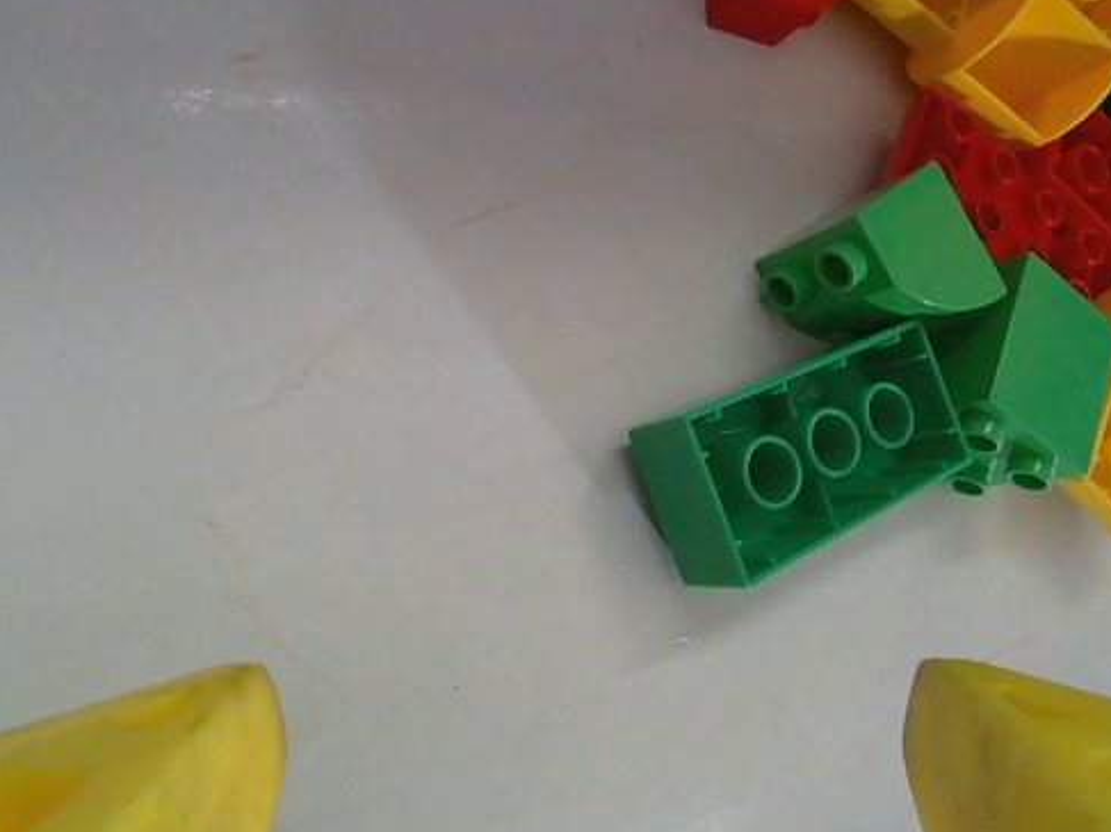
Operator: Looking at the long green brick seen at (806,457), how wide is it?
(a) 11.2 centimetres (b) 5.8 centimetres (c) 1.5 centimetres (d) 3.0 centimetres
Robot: (d) 3.0 centimetres
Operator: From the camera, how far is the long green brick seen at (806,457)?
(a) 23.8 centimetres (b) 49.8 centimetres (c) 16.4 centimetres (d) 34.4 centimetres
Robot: (c) 16.4 centimetres
